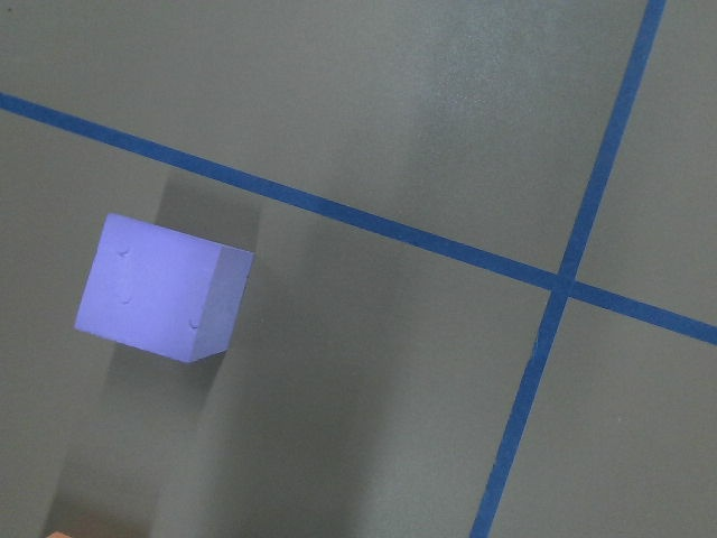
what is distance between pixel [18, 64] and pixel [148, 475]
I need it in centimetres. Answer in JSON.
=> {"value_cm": 26.9}
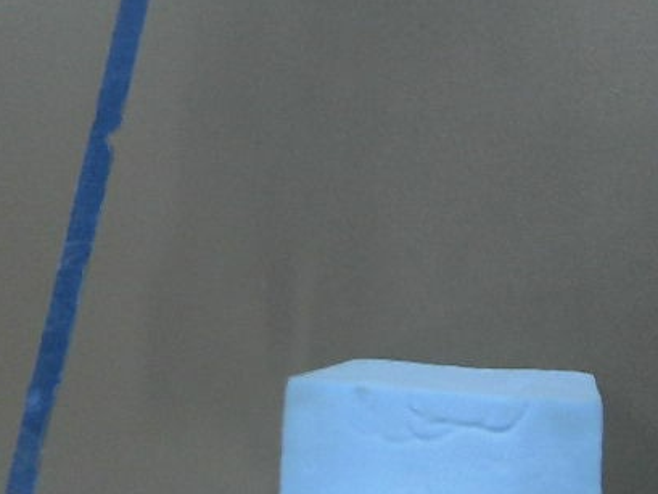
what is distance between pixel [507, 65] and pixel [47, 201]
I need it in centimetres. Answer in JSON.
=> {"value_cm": 14.6}
